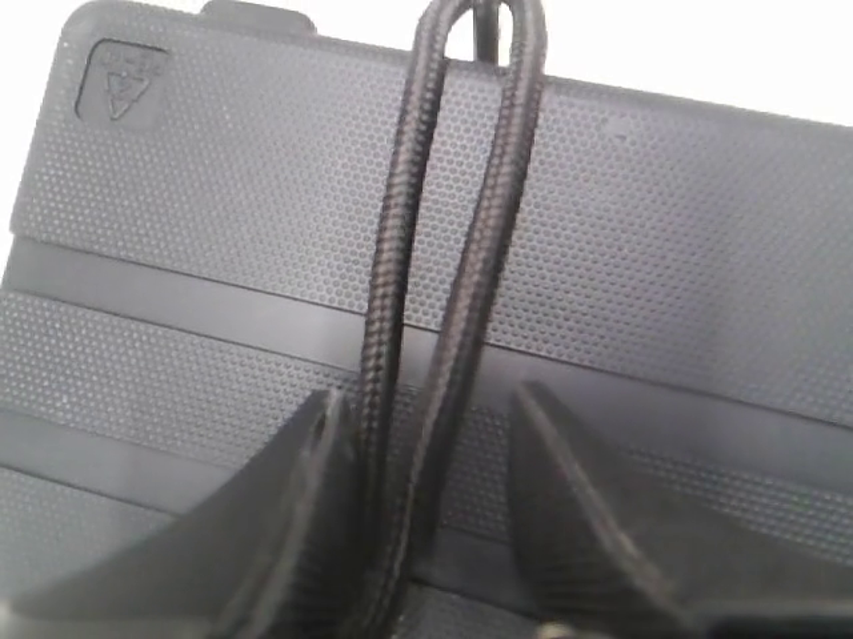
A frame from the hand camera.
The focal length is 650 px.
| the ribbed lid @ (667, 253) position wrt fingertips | 4.8 cm to the right, 3.1 cm up, 2.8 cm forward |
